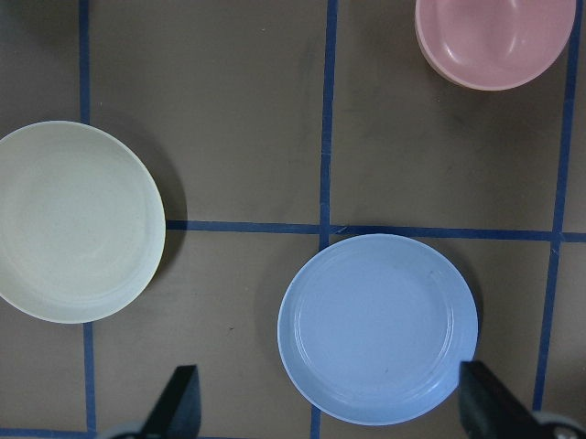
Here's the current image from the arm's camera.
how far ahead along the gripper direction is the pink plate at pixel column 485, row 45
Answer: Measured along the approach axis, the fingertips are short of the pink plate at pixel column 485, row 45 by 27.1 centimetres.
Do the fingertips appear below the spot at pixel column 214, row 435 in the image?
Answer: No.
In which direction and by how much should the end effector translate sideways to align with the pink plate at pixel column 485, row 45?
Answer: Measured left/right from the fingertips, the pink plate at pixel column 485, row 45 sits 17.0 centimetres right.
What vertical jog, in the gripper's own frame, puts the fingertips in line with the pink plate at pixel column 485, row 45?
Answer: The TCP, moving up or down in the gripper's frame to center on the pink plate at pixel column 485, row 45, needs to go 19.6 centimetres up.
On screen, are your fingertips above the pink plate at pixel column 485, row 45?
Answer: No.
